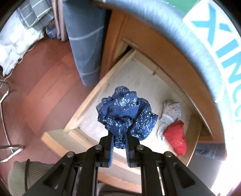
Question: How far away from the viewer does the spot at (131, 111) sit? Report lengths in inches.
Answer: Somewhere near 4.1 in.

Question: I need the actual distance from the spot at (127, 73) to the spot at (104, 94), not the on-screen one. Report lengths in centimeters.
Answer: Somewhere around 9.6 cm.

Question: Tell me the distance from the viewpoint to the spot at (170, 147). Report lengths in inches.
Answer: 10.5 in, roughly.

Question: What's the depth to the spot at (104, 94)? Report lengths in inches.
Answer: I'd estimate 9.7 in.

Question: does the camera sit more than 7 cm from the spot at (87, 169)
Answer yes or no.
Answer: No

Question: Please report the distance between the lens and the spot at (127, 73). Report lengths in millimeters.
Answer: I'd estimate 271 mm.

